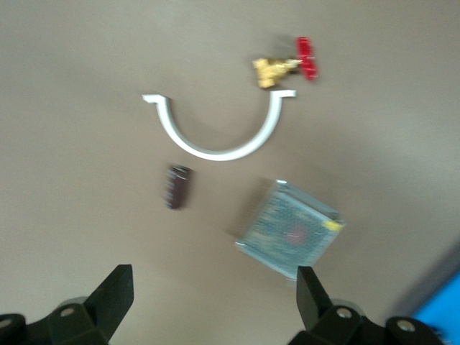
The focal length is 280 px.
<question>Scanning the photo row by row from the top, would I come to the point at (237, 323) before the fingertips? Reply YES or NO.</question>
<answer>NO.</answer>
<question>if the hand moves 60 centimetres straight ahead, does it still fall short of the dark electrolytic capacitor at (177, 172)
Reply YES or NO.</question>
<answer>NO.</answer>
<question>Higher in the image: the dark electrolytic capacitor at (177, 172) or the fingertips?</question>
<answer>The dark electrolytic capacitor at (177, 172) is higher in the image.</answer>
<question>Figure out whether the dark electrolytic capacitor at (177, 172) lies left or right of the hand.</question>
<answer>The dark electrolytic capacitor at (177, 172)? left.</answer>
